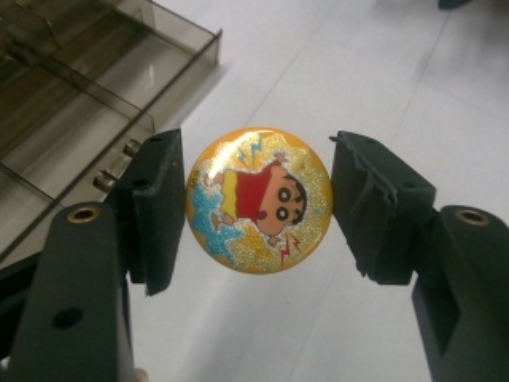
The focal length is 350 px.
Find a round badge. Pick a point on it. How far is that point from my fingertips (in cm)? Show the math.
Where the fingertips would meet: at (250, 176), depth ≈ 10.8 cm
Round badge: at (260, 185), depth ≈ 9.3 cm
Ahead = object depth − fingertip depth = 9.3 − 10.8 = -1.5 cm
Right of the fingertips ≈ 0.2 cm
Down from the fingertips ≈ 0.3 cm
Straight-line distance = √(ahead² + right² + down²) = √((-1.5)² + 0.2² + 0.3²) = 1.5 cm
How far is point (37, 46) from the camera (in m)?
0.187
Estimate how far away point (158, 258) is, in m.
0.079
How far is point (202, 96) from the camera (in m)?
0.240
